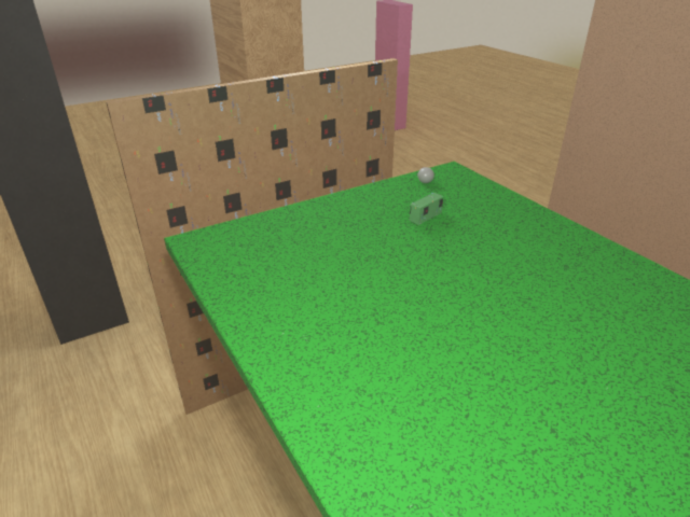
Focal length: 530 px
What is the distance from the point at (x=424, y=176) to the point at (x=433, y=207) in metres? 0.164
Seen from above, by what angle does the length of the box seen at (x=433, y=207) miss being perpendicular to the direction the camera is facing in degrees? 43
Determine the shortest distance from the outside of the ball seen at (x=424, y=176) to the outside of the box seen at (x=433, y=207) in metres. 0.121
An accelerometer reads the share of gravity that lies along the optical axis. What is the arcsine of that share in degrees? 33
